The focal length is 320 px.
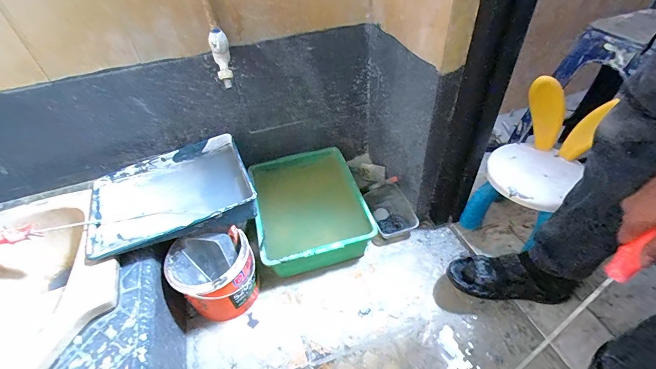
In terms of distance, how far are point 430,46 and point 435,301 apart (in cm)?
60.7

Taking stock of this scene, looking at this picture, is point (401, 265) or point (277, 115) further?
point (277, 115)

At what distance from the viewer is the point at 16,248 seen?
0.774m

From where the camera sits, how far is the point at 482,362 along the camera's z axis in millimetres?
712

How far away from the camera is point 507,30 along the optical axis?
56.8cm

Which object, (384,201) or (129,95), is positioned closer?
(129,95)

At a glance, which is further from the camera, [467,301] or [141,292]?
[467,301]

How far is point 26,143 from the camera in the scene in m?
0.804

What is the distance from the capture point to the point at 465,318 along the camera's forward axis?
78.3 centimetres

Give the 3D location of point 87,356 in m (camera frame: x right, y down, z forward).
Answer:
(-0.440, 0.314, 0.585)

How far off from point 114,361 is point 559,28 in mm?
1652

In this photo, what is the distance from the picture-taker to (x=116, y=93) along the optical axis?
0.793 meters

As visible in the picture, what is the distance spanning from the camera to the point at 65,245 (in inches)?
33.26

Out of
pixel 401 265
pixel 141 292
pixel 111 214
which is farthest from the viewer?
pixel 401 265

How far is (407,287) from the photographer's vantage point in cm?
85.1

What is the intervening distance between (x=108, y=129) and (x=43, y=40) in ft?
0.756

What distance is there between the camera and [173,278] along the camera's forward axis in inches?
28.13

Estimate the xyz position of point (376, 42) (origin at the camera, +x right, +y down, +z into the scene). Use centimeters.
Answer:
(13.2, -38.5, 86.7)

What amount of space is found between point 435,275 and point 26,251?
1.043m

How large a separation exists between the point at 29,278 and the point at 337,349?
0.792 meters

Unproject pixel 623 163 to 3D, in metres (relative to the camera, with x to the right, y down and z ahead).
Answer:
(0.482, -0.035, 0.520)

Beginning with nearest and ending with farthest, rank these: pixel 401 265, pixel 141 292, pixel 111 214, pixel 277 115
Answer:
pixel 141 292, pixel 111 214, pixel 401 265, pixel 277 115

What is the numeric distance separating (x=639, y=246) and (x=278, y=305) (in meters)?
0.722
